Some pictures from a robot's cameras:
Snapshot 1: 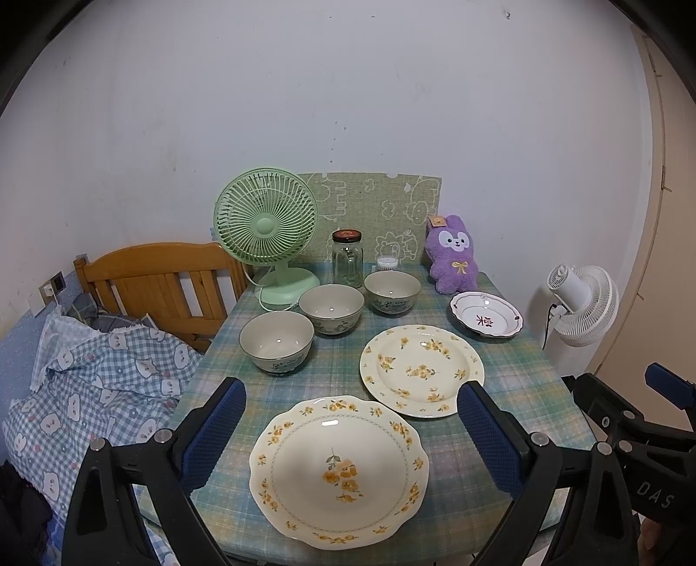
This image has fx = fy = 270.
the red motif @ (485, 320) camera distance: 554 millimeters
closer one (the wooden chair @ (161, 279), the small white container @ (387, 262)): the small white container
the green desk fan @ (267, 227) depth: 484 millimeters
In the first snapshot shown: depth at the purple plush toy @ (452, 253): 643 millimeters
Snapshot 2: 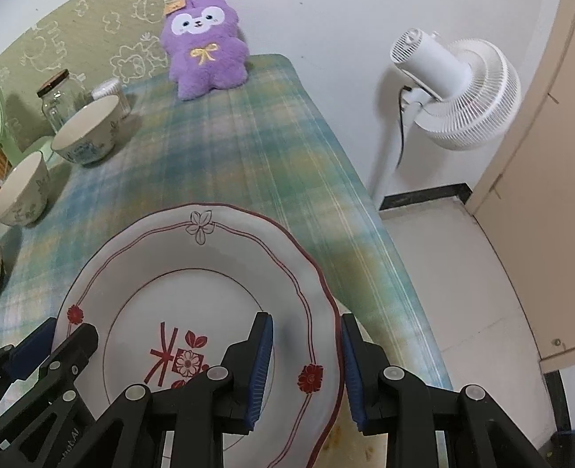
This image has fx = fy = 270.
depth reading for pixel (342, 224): 241 millimeters
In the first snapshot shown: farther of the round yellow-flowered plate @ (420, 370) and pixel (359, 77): pixel (359, 77)
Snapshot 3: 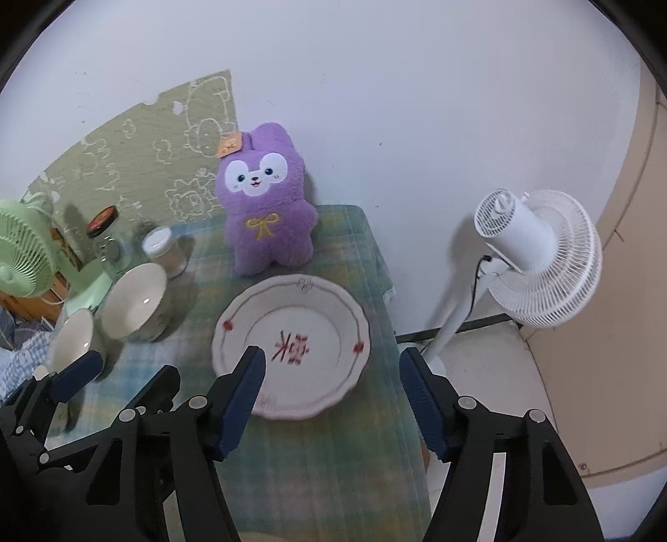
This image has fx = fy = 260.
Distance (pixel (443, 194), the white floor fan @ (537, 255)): 229 millimeters
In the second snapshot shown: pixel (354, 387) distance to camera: 78 millimeters
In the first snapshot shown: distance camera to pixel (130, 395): 551 millimeters
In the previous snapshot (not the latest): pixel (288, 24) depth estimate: 444 millimeters
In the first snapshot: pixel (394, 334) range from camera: 480 millimeters
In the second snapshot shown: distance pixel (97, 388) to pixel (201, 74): 424 millimeters
